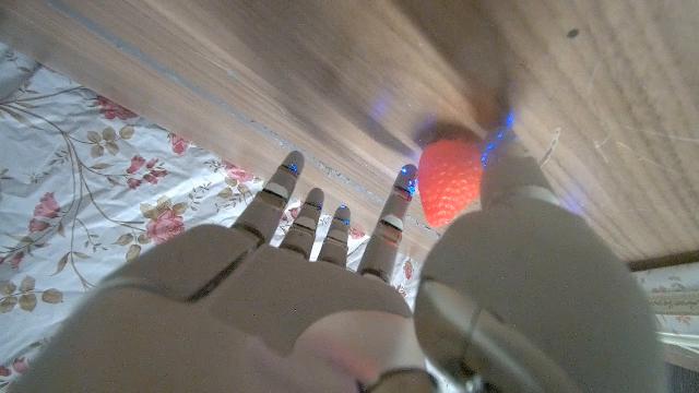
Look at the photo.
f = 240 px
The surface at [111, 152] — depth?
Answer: Approximately 40.0 centimetres
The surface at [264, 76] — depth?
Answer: Approximately 17.0 centimetres
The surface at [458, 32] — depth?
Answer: Approximately 9.3 centimetres
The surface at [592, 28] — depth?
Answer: Approximately 7.7 centimetres
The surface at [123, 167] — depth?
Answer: Approximately 40.6 centimetres
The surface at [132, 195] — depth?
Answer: Approximately 40.8 centimetres
